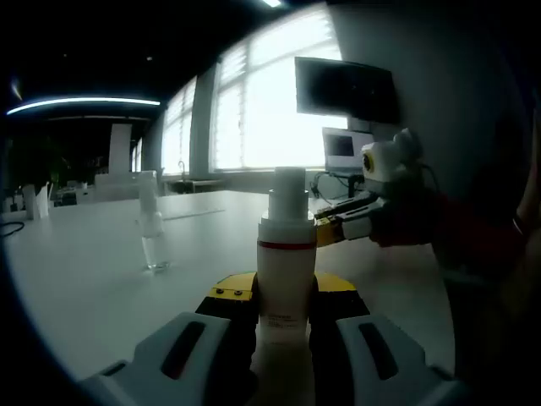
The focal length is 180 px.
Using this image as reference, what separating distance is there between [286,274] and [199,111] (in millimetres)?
2810

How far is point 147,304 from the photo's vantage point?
11.4 centimetres

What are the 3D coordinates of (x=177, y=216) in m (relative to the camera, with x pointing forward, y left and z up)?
(0.527, 0.324, -0.056)

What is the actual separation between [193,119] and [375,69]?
256.9 centimetres

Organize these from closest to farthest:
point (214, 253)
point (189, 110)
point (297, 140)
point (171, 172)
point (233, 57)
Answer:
point (214, 253) < point (297, 140) < point (233, 57) < point (189, 110) < point (171, 172)

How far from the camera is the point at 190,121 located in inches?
97.42

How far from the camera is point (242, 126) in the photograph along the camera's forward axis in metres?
1.793

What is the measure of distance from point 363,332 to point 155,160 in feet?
15.756

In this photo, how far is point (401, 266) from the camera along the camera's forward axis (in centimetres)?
17.5

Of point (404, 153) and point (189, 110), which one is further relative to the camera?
point (189, 110)

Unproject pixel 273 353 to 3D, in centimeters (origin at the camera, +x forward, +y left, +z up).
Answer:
(8.6, 0.2, -10.1)

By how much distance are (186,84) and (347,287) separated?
3.851m

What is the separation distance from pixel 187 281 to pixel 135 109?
15.532ft

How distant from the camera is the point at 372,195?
21.2 centimetres

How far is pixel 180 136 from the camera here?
9.066 feet

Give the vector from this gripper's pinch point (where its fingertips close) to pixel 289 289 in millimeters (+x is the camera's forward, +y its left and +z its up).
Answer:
(-38, -10, 3)

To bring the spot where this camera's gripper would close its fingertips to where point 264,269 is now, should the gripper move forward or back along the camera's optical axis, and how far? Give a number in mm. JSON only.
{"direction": "back", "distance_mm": 34}

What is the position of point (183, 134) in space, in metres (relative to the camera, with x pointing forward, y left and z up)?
(2.699, 1.637, 1.161)

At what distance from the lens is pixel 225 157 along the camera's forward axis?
6.632ft

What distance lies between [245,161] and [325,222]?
1714 millimetres

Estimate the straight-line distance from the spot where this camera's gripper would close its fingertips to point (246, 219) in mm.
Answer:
377

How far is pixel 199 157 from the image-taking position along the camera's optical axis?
2.323m

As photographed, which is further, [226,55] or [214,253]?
[226,55]

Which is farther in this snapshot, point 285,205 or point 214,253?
point 214,253

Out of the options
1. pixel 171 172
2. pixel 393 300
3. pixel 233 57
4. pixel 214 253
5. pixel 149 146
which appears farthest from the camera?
pixel 149 146

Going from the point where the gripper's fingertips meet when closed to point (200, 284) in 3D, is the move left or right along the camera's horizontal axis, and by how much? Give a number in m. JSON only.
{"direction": "left", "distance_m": 0.078}

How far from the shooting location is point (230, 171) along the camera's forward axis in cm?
193.8
